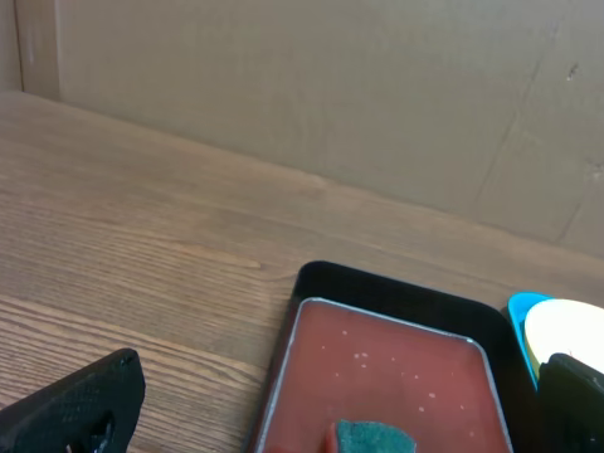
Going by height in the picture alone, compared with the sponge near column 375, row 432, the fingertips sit higher.
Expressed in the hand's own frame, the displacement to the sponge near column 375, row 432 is 21 millimeters to the right, 147 millimeters down and 96 millimeters forward.
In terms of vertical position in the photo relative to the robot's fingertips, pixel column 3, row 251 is further up.
